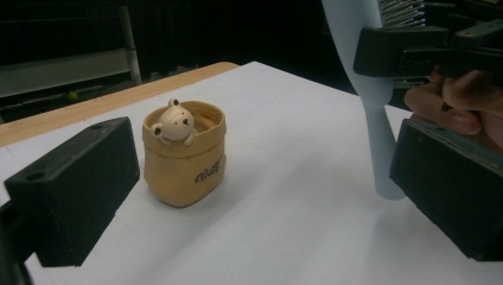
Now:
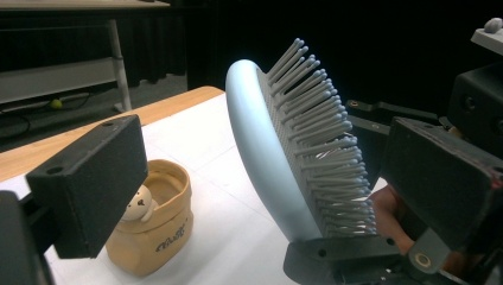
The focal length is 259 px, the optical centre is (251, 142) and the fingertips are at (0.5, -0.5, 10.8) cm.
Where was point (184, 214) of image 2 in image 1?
[219, 149]
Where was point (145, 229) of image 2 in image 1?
[186, 155]
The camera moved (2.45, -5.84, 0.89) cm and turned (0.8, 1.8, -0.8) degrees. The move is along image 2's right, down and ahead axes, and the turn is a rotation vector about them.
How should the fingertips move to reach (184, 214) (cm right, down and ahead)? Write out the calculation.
In image 1: (219, 149)
Lens distortion: small
Without the rotation = (219, 149) rotated by (-0.8, -1.8, 0.8) degrees = (211, 152)
Shift in y = 152 - 214 = -62 px
Pixels from centre = 152 - 142 = 10 px
Depth = (focal length * move down - pixels from centre * move ahead) / shift = (259 * (-5.84) - 10 * 0.89) / (-62) = (-1512.56 - 8.9) / (-62) = -1521.46 / (-62) = 24.5 cm
Right of the camera = (x - centre x) * depth / focal length = (184 - 251) * 24.5 / 259 = -6.3 cm
Down from the camera = (y - centre y) * depth / focal length = (214 - 142) * 24.5 / 259 = 6.8 cm
From the fingertips = (right, down, depth) - fingertips = (-6.3, 6.8, 24.5) - (0.5, -0.5, 10.8) = (-6.8, 7.3, 13.7) cm
Would closing now pinch that exact spot? no
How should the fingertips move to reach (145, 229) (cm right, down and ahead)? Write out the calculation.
In image 1: (186, 155)
Lens distortion: small
Without the rotation = (186, 155) rotated by (-0.8, -1.8, 0.8) degrees = (177, 158)
Shift in y = 158 - 229 = -71 px
Pixels from centre = 158 - 142 = 16 px
Depth = (focal length * move down - pixels from centre * move ahead) / shift = (259 * (-5.84) - 16 * 0.89) / (-71) = (-1512.56 - 14.24) / (-71) = -1526.8 / (-71) = 21.5 cm
Right of the camera = (x - centre x) * depth / focal length = (145 - 251) * 21.5 / 259 = -8.8 cm
Down from the camera = (y - centre y) * depth / focal length = (229 - 142) * 21.5 / 259 = 7.2 cm
From the fingertips = (right, down, depth) - fingertips = (-8.8, 7.2, 21.5) - (0.5, -0.5, 10.8) = (-9.3, 7.7, 10.7) cm
Would closing now pinch that exact spot? no
